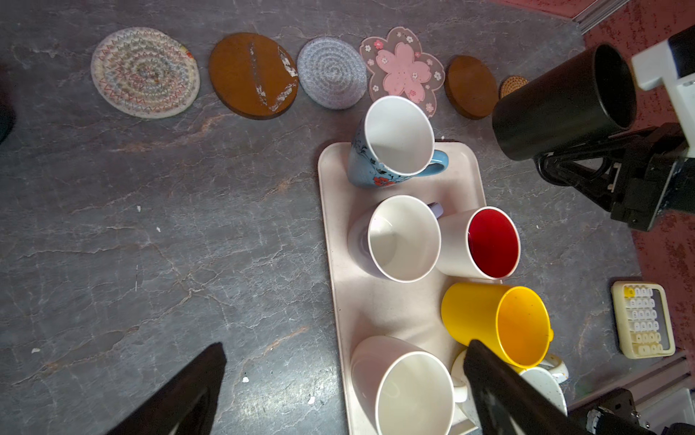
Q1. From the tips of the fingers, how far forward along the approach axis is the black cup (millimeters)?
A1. 199mm

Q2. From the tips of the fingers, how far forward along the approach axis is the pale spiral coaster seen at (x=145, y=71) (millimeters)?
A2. 264mm

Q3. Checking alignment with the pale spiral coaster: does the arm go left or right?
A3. left

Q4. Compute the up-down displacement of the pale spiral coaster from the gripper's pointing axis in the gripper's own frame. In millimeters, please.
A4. up: 100mm

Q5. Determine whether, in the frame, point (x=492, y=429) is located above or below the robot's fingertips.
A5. below

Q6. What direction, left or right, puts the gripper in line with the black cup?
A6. right

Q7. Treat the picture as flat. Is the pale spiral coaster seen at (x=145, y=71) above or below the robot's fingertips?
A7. above

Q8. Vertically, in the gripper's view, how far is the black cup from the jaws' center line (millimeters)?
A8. up: 73mm

